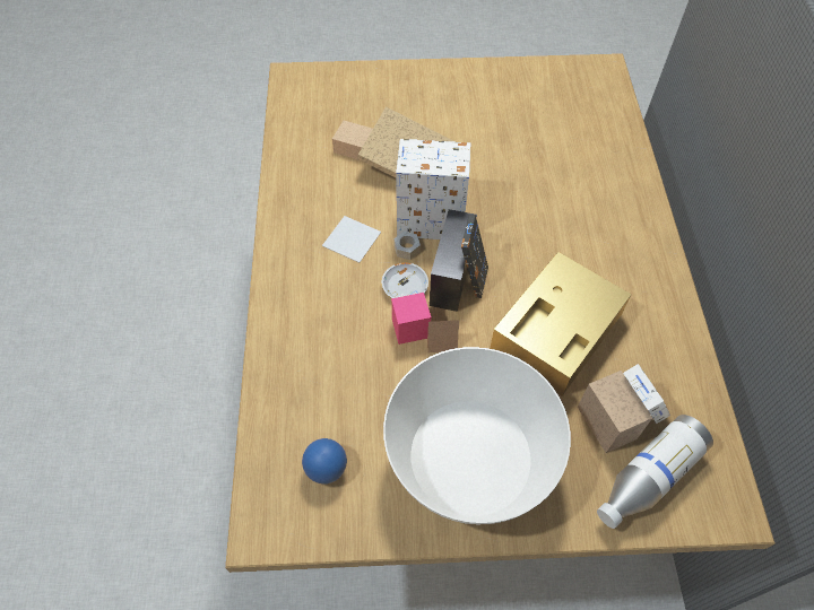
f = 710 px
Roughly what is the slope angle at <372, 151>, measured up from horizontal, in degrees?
16
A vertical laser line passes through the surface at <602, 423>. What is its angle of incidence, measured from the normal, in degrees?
90
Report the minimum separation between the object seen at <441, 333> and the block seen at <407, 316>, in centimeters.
0.9
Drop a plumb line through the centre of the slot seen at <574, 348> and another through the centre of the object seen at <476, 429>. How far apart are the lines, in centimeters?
20.2
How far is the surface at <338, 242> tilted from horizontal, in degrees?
0
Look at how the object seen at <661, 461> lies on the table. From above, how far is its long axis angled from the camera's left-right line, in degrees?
41
